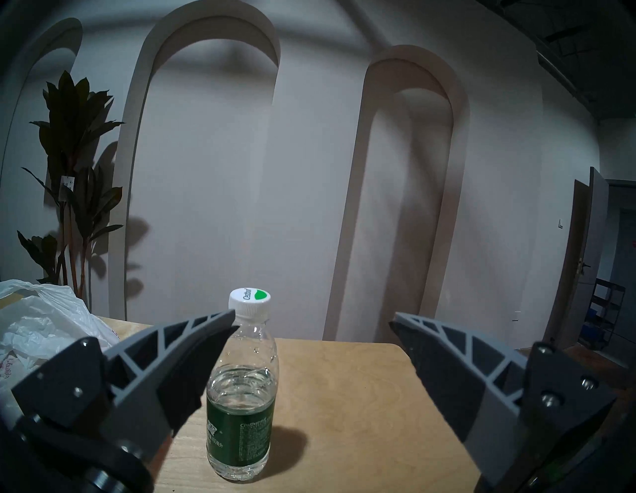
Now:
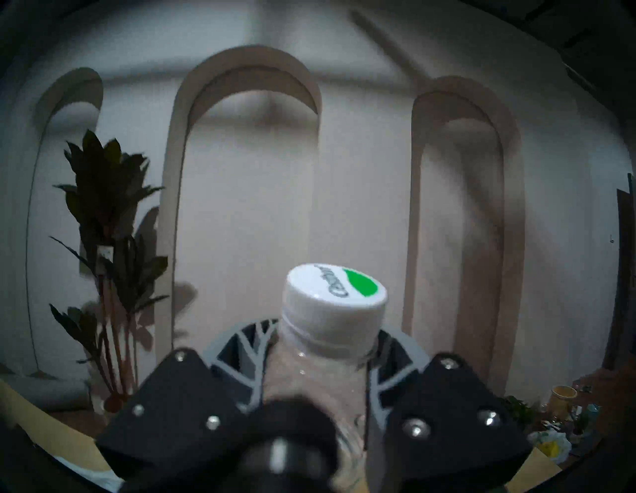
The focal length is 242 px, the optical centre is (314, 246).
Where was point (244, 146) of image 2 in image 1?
[204, 91]
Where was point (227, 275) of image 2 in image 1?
[178, 213]
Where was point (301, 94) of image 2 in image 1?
[265, 46]
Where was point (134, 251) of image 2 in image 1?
[93, 182]
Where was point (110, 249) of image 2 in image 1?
[72, 179]
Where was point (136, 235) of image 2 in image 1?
[96, 167]
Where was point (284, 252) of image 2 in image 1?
[234, 196]
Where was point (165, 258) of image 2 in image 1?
[120, 188]
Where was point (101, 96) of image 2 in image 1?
[79, 41]
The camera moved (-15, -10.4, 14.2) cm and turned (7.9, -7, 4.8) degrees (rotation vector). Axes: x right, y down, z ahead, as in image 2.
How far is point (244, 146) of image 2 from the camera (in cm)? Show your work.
In image 1: (204, 91)
Lens distortion: too large to triangulate
Depth ≈ 139.6 cm
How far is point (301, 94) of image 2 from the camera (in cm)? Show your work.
In image 1: (265, 46)
Lens distortion: too large to triangulate
Depth ≈ 142.0 cm
